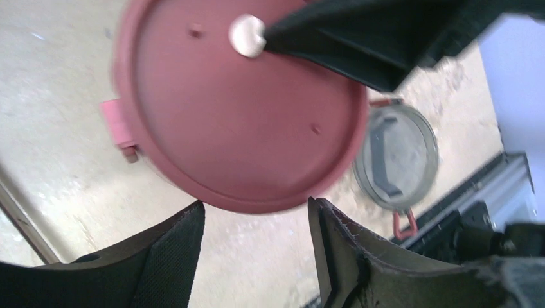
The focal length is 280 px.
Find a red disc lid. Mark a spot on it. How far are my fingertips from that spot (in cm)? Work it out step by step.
Where the fingertips would meet: pixel (262, 201), depth ≈ 14.8 cm
Red disc lid: pixel (247, 125), depth ≈ 15.7 cm
Forward = object depth - fingertip depth = 15.7 - 14.8 = 0.9 cm
Right of the fingertips ≈ -0.9 cm
Down from the fingertips ≈ -4.1 cm
Straight-line distance = √(forward² + right² + down²) = √(0.9² + (-0.9)² + (-4.1)²) = 4.3 cm
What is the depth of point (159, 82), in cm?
13.5
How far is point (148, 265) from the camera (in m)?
0.07
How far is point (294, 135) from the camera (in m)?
0.17
